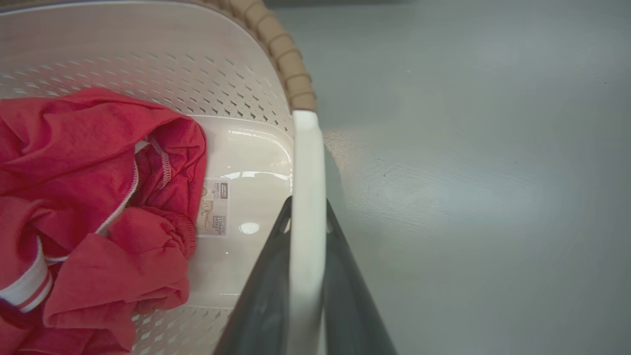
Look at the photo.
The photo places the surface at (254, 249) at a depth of 21.5 centimetres.
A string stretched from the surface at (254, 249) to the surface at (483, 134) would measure 21.6 centimetres.
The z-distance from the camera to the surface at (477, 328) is 19.6 centimetres.
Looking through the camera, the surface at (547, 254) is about 19.0 centimetres away.
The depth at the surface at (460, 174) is 20.1 centimetres.
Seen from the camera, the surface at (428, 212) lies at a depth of 20.4 centimetres.
